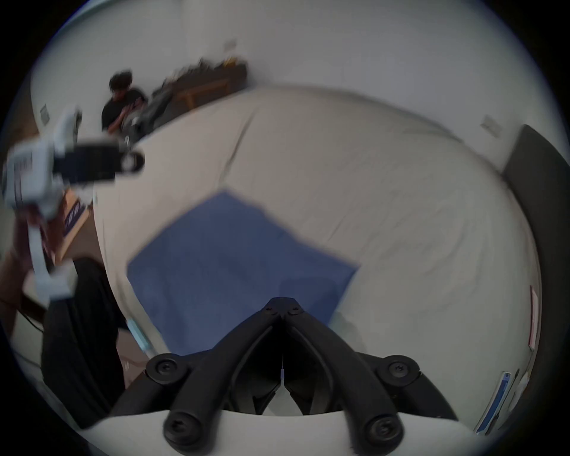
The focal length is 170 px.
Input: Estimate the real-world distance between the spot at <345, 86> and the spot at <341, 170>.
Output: about 1098 mm
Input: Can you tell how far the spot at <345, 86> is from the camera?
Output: about 867 mm
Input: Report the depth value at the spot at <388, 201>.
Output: about 260 mm
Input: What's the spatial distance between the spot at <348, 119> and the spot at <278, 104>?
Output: about 339 mm
